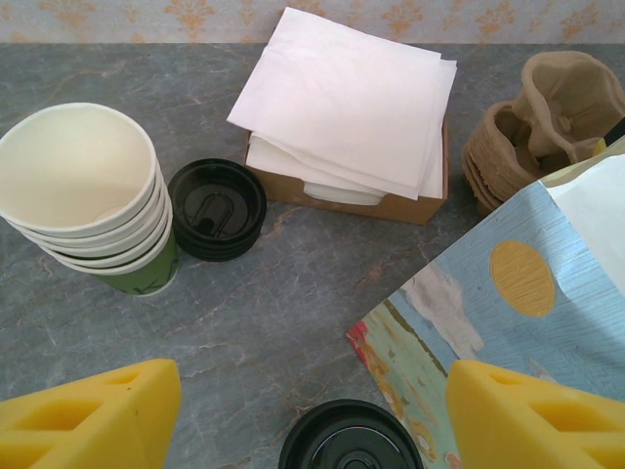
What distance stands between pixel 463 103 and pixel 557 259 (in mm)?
457

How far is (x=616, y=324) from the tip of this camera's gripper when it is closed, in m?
0.099

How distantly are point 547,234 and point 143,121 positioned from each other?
435mm

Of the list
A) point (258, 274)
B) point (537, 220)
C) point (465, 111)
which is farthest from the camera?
point (465, 111)

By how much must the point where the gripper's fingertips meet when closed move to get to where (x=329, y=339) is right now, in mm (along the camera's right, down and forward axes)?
(20, 64, 272)

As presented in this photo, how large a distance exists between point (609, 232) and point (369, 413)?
0.553 ft

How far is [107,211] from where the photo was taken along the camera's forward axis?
0.999ft

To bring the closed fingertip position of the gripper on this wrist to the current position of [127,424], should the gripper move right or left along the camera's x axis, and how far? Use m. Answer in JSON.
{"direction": "left", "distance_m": 0.034}

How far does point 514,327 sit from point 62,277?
1.223ft

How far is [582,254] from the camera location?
124 mm

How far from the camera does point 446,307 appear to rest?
7.91 inches

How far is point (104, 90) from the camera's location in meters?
0.454

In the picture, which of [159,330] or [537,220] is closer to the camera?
[537,220]

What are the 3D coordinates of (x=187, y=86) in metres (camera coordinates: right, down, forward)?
(-0.148, -0.184, 0.473)

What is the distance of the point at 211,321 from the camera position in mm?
358

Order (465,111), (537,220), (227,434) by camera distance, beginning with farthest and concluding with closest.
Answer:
(465,111) → (227,434) → (537,220)

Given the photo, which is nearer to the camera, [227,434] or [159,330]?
[227,434]

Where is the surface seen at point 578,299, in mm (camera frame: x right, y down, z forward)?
(90, 21, 126)

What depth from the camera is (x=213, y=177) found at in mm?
368

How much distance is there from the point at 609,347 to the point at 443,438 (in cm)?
19.5

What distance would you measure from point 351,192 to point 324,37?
20.2 centimetres

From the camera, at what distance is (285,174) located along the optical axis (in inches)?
14.65

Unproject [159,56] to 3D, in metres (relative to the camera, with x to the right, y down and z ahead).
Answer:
(-0.190, -0.229, 0.488)

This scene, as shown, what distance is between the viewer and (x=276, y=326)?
364 mm

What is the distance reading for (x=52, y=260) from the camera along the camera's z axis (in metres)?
0.362

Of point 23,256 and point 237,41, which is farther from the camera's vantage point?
point 237,41

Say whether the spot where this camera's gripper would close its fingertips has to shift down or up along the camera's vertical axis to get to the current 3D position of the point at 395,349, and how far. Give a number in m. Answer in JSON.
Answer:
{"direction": "down", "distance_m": 0.052}
